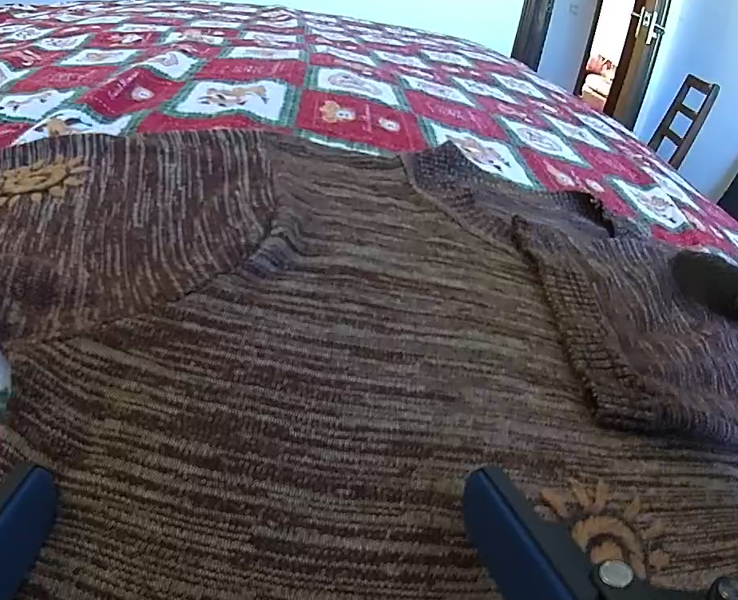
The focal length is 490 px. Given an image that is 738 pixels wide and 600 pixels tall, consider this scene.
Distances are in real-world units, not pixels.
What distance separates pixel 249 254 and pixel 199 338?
4.5 cm

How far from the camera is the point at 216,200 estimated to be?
7.58 inches

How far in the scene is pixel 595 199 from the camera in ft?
0.974

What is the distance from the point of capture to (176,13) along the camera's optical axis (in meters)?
0.733

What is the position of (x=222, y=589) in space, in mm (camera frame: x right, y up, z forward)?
(-27, -58, 82)

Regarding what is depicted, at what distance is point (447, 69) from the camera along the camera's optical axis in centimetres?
65.7

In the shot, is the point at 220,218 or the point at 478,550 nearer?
the point at 478,550

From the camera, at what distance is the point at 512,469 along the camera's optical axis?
0.127 m

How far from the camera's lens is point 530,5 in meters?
1.916

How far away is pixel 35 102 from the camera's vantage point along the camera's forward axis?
0.288 m

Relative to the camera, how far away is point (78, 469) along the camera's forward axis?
0.297ft

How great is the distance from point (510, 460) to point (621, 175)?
417mm

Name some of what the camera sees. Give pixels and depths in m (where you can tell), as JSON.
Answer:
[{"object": "chair", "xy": [687, 121]}, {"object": "quilt", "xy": [192, 81], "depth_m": 0.348}, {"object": "sweater", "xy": [311, 384], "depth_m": 0.131}]

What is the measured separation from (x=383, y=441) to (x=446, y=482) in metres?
0.020

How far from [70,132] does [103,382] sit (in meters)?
0.219

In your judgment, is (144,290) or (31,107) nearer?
(144,290)

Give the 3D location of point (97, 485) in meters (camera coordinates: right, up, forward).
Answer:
(-0.058, -0.041, 0.090)

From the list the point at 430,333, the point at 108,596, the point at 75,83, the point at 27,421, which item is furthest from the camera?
the point at 75,83
